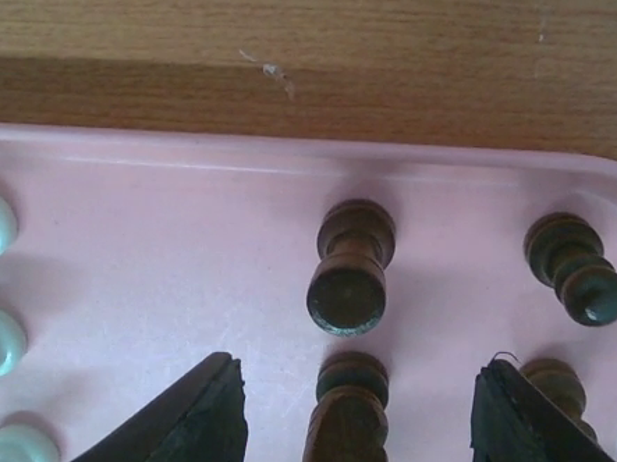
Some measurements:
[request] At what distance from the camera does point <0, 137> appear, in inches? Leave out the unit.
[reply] 4.3
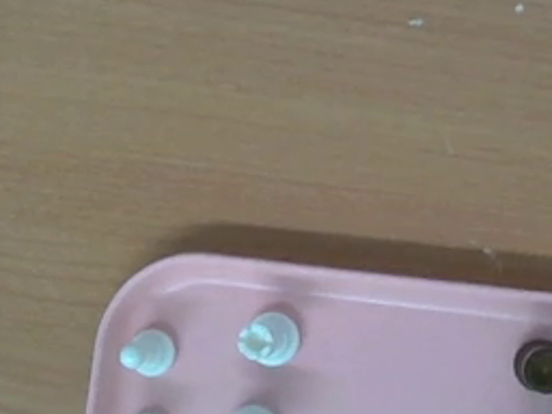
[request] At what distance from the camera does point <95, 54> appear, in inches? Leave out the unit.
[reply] 12.4
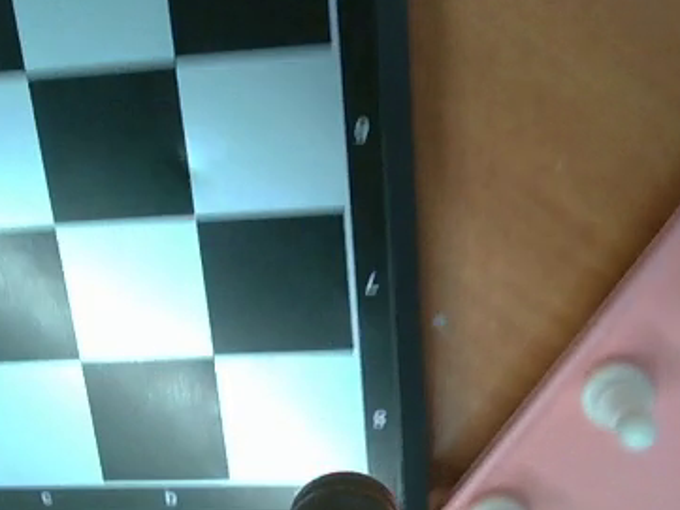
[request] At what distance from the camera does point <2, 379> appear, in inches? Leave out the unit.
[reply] 6.7
